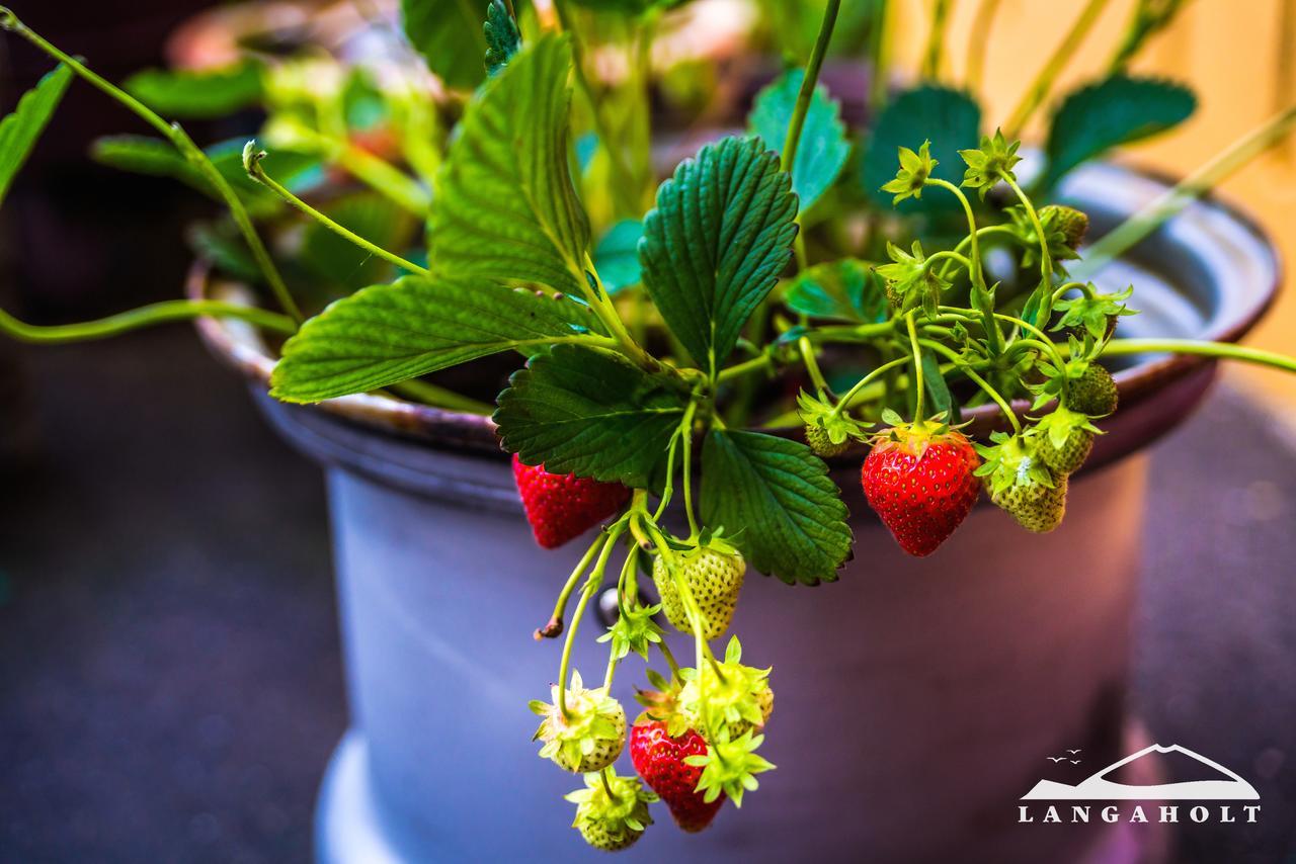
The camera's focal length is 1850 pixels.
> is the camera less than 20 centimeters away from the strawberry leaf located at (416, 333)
Nope.
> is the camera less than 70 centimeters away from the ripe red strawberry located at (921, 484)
Yep.
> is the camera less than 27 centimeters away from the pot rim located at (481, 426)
Nope.
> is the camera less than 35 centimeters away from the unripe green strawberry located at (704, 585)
Nope.
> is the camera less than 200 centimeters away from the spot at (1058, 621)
Yep.
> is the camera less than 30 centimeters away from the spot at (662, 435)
Nope.
